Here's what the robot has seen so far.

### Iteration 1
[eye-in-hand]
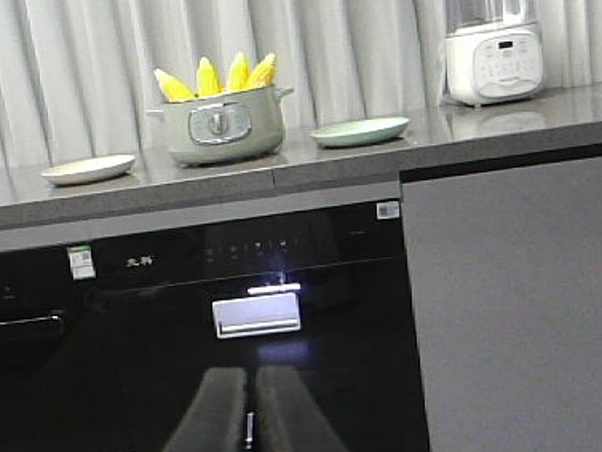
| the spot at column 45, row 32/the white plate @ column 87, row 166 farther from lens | The spot at column 45, row 32 |
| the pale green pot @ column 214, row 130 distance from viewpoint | 5.0 feet |

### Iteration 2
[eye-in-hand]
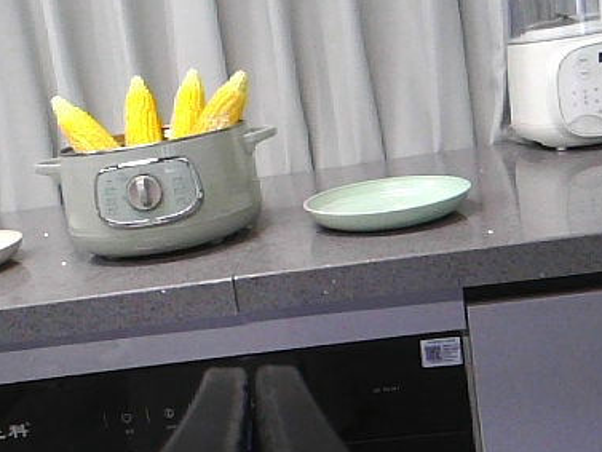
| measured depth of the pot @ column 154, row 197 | 2.9 feet |
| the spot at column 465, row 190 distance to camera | 3.0 feet |
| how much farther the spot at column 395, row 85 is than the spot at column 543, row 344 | 1.9 feet |

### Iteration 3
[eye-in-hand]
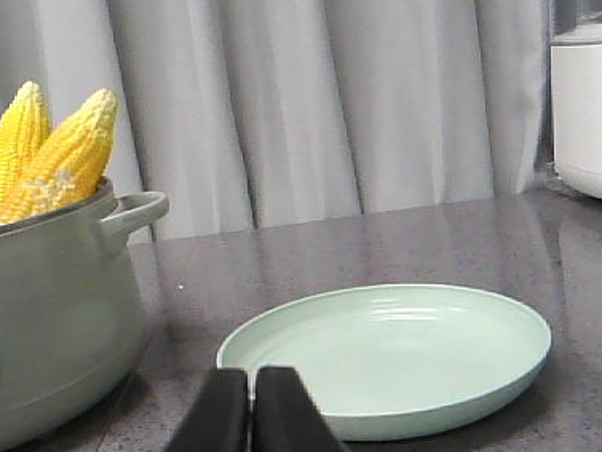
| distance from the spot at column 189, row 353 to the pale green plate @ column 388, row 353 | 0.5 feet |
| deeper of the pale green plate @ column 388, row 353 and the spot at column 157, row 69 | The spot at column 157, row 69 |

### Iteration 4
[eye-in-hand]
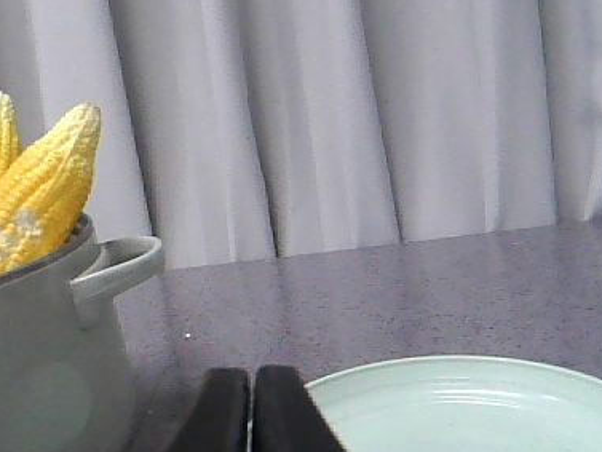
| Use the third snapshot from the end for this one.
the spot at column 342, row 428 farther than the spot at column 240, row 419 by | 2.5 feet |
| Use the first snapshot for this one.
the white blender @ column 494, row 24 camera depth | 6.0 feet |
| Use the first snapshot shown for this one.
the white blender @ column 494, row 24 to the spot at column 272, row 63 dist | 1.8 feet |
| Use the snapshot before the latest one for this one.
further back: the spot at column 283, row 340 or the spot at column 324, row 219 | The spot at column 324, row 219 |
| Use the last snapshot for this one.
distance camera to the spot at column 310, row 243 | 2.7 feet |
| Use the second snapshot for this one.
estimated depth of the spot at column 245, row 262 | 2.8 feet |
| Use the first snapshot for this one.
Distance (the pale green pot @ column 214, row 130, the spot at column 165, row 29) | 2.1 feet |
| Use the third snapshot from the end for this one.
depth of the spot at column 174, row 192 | 2.9 feet |
